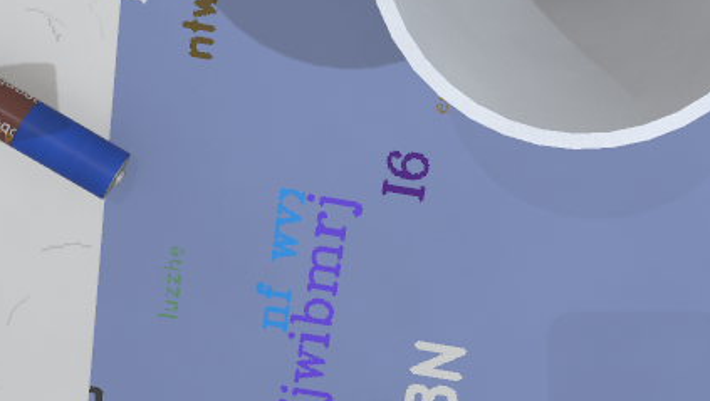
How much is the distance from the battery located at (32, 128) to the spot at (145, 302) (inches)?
2.4 in

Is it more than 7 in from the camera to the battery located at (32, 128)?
yes

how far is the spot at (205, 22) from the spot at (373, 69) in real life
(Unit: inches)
1.8 in

